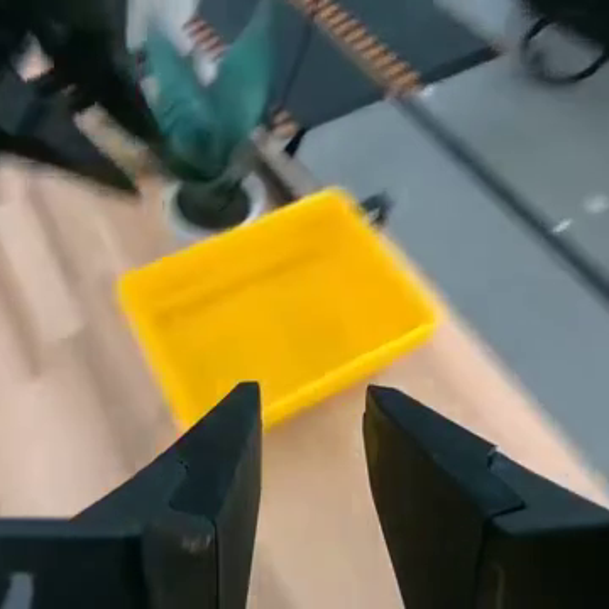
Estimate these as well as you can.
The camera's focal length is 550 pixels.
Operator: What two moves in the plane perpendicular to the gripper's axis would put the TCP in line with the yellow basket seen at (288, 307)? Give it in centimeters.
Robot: Right by 0.4cm, down by 8.3cm.
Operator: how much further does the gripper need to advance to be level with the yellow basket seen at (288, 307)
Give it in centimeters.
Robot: About 27.2cm.
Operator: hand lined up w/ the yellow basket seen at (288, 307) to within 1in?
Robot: no
